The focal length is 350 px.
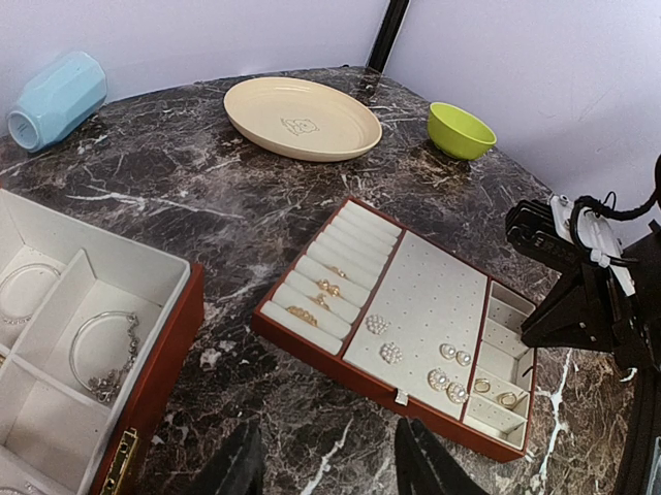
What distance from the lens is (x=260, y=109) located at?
428 millimetres

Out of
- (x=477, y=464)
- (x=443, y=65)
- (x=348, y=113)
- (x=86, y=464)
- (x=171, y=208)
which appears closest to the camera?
(x=86, y=464)

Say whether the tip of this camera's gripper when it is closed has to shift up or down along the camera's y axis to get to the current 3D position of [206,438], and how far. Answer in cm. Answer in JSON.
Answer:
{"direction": "down", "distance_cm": 5.5}

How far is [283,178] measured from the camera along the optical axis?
354mm

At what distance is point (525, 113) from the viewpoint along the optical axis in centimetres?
58.5

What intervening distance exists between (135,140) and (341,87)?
370 millimetres

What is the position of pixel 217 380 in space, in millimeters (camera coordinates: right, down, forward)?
(-65, 81, 204)

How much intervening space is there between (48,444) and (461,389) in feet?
0.84

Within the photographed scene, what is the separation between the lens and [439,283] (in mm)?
276

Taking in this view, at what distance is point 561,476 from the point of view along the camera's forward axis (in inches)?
7.81

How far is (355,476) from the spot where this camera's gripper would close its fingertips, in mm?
124

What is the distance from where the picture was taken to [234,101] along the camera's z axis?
1.322 ft

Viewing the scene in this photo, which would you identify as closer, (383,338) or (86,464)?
(86,464)

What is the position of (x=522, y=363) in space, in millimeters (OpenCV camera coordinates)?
(170, 97, 257)

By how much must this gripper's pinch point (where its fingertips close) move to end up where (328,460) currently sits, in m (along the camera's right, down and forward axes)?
(0.002, 0.072, 0.094)

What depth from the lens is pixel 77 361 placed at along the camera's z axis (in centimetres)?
17.7

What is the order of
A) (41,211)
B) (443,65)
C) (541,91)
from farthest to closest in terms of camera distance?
1. (443,65)
2. (541,91)
3. (41,211)

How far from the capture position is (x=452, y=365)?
0.22 m

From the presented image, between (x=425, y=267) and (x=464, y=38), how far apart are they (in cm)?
59.7

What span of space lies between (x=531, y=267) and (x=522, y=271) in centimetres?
2.3

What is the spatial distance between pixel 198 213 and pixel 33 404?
0.659 ft

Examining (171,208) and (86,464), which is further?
(171,208)

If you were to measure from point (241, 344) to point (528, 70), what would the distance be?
26.95 inches

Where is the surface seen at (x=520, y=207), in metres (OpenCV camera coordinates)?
(0.117, -0.024, 0.187)

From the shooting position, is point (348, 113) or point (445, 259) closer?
point (445, 259)

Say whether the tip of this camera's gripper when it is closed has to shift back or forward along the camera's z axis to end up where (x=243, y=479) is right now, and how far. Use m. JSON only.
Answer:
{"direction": "back", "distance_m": 0.026}

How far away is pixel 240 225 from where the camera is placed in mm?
296
